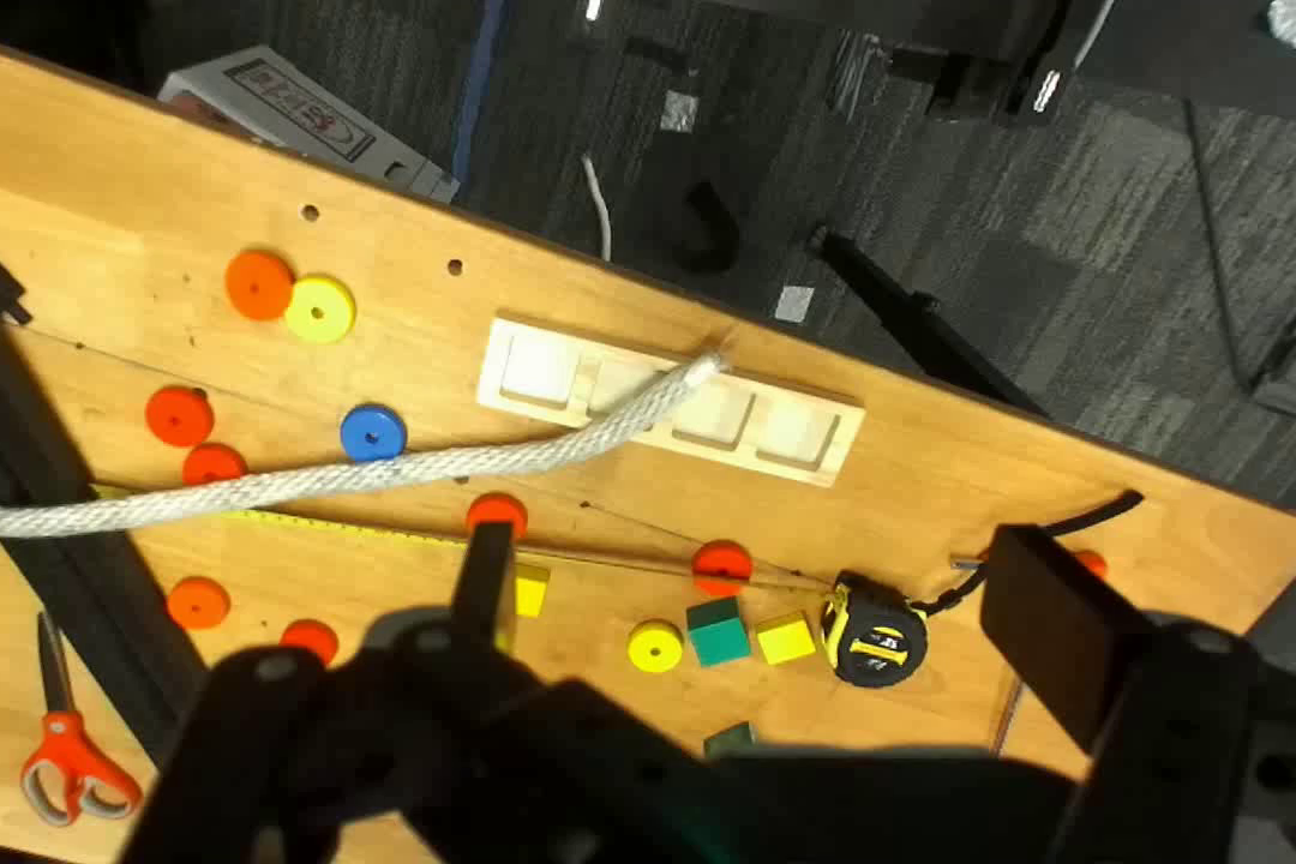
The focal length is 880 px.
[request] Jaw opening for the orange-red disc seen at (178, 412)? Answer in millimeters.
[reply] 39 millimeters
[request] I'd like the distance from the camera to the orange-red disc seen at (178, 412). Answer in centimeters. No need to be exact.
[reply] 51 centimeters
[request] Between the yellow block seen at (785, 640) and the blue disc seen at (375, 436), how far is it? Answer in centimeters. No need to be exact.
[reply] 29 centimeters
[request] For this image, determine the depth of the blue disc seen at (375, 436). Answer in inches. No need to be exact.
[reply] 20 inches
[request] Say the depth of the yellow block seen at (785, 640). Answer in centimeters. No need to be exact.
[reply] 57 centimeters
